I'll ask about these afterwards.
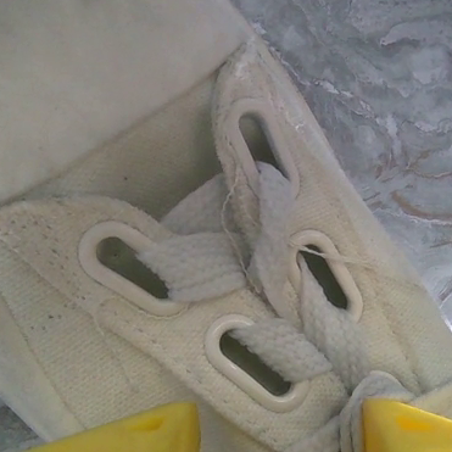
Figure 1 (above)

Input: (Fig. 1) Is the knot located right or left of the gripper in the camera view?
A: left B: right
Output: B: right
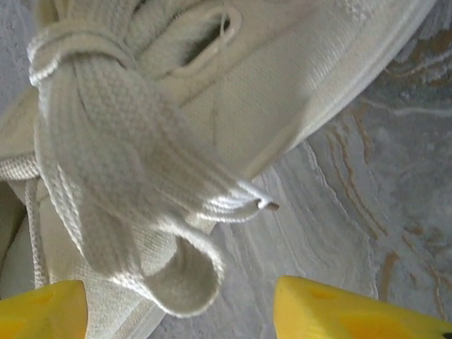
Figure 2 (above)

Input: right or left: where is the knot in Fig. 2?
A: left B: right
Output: A: left
